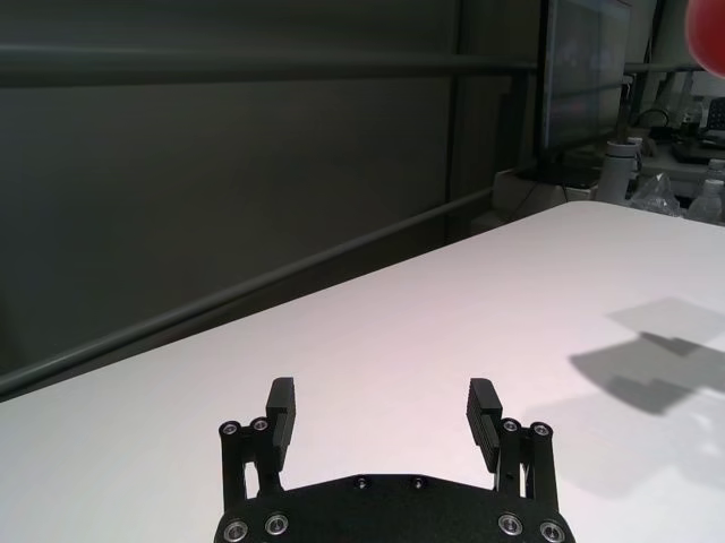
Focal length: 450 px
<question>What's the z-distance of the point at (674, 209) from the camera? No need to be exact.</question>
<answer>around 101 centimetres</answer>
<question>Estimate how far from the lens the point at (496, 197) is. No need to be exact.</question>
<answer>around 128 centimetres</answer>
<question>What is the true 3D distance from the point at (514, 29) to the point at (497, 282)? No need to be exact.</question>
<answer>around 137 centimetres</answer>
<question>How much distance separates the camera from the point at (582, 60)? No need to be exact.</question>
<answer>around 105 centimetres</answer>
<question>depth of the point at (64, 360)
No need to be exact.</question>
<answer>around 54 centimetres</answer>
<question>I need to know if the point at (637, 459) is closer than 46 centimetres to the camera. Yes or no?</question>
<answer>yes</answer>
